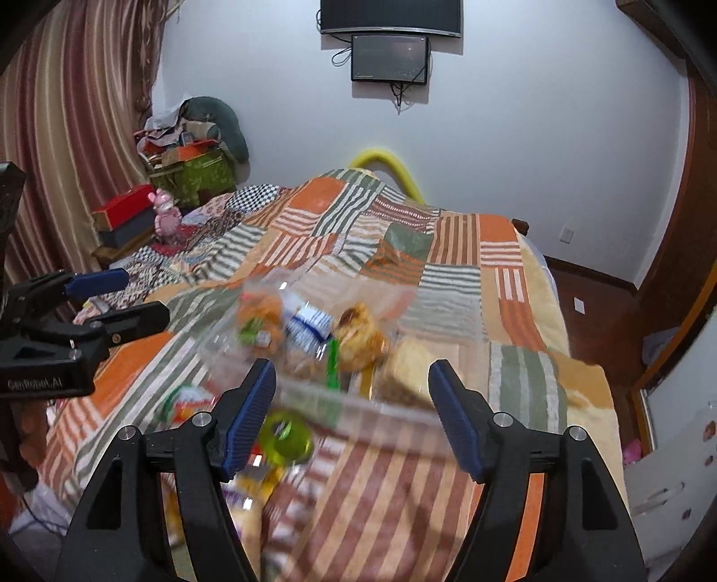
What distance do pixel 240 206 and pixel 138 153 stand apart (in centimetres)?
113.4

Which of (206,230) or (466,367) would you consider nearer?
(466,367)

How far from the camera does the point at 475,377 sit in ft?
0.92

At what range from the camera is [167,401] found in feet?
0.83

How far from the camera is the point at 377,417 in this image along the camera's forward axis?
0.650 ft

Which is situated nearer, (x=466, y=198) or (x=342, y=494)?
(x=342, y=494)

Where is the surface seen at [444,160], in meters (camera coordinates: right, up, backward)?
(0.530, 0.769, -1.360)

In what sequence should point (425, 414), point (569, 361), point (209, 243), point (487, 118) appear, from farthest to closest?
point (487, 118) → point (209, 243) → point (569, 361) → point (425, 414)

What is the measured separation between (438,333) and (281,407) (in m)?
0.21

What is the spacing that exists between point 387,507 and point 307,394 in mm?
118

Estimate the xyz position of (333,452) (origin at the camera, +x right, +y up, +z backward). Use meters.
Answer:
(-0.016, -0.140, -0.222)

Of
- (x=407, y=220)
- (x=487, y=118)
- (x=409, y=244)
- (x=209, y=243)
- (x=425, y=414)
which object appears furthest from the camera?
(x=487, y=118)

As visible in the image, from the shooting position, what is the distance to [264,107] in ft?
4.50

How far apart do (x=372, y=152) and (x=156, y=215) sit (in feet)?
3.85

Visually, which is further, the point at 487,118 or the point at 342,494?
the point at 487,118

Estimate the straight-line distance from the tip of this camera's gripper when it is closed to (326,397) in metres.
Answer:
0.08

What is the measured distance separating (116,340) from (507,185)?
5.691 ft

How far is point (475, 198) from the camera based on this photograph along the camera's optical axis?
1.44 meters

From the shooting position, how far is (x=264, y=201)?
1.03 m

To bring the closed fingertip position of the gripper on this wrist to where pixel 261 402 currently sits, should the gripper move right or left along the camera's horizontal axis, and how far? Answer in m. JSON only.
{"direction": "left", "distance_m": 0.032}

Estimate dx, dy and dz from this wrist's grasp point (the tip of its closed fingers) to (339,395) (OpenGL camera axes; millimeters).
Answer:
(-10, -37, -69)

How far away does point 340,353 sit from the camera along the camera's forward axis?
0.25 meters

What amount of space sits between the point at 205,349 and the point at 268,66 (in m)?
1.76

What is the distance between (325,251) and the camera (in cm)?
60.3

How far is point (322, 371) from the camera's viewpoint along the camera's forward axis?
0.809 ft

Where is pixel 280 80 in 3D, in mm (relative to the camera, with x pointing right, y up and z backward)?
(-417, 1298, -1238)

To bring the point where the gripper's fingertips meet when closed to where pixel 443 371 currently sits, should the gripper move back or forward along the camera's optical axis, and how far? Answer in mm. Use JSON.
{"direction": "back", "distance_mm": 27}
